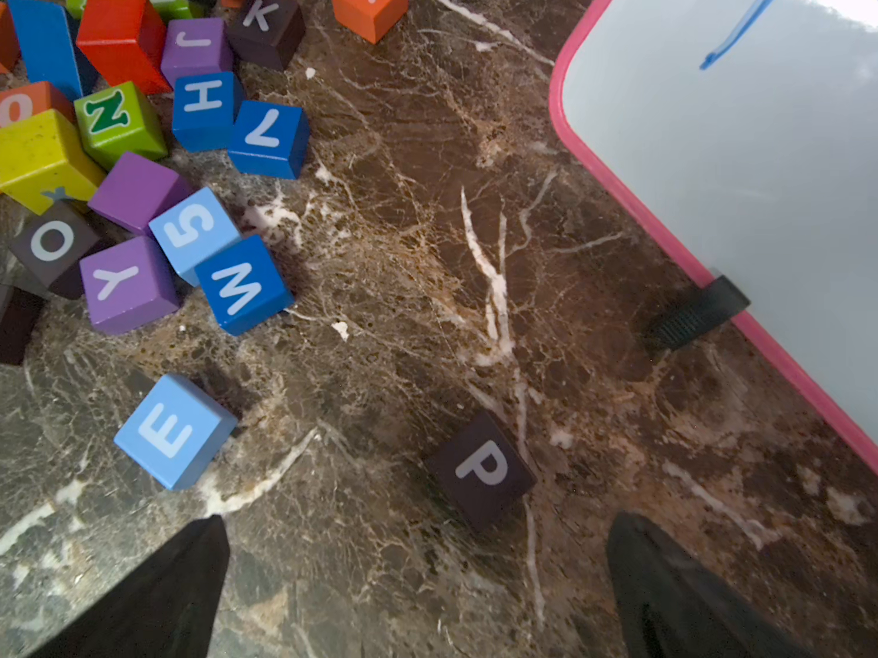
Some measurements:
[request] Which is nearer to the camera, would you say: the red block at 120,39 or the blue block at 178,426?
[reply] The blue block
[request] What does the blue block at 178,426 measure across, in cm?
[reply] Roughly 3.3 cm
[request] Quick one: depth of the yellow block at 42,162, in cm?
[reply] Roughly 16.4 cm
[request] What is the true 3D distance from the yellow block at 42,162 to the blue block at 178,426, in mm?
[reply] Roughly 120 mm
